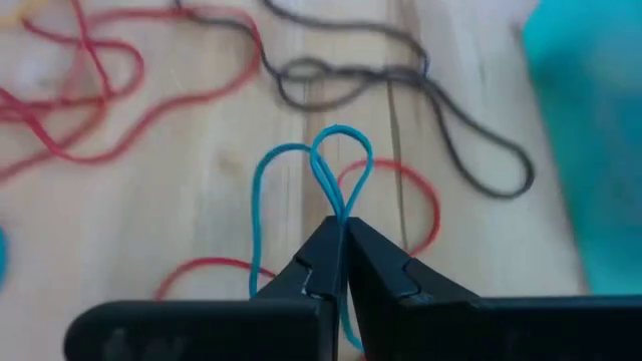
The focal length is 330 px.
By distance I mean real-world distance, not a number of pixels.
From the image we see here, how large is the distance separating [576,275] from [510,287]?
3.4cm

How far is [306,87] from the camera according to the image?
6.39 inches

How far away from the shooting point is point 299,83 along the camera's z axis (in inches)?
6.40

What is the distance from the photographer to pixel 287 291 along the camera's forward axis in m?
0.060

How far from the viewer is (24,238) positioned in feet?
0.405

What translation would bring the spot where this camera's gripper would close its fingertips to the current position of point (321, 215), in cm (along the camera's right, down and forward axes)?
(-1.0, -0.3, 3.2)

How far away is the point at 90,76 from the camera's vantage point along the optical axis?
0.150m

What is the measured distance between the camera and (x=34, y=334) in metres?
0.113

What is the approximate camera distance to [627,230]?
126 millimetres

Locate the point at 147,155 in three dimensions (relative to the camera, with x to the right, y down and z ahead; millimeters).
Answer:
(-74, -10, 140)

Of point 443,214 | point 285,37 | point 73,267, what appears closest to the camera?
point 73,267

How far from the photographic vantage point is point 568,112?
0.156 m

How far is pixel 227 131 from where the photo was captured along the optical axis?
149 millimetres

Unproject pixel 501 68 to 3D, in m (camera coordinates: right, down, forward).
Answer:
(0.102, -0.062, 0.183)

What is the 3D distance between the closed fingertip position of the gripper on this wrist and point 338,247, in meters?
0.028

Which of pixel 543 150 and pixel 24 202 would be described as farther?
pixel 543 150

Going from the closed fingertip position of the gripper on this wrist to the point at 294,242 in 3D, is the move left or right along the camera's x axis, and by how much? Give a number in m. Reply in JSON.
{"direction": "left", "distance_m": 0.021}

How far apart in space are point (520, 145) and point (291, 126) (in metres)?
0.117

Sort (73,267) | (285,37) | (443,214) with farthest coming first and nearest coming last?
(285,37) → (443,214) → (73,267)

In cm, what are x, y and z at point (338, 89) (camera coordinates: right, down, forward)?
(1.0, -4.5, 16.4)

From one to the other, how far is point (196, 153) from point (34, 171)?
64 millimetres

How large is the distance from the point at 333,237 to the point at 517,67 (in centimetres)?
16.5

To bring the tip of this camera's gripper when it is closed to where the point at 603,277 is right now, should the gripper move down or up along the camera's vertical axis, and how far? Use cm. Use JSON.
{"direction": "down", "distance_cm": 2.3}

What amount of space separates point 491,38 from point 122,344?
0.725 feet

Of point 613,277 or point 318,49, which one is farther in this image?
point 318,49

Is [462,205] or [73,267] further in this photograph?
[462,205]

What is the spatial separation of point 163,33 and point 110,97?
0.043 meters
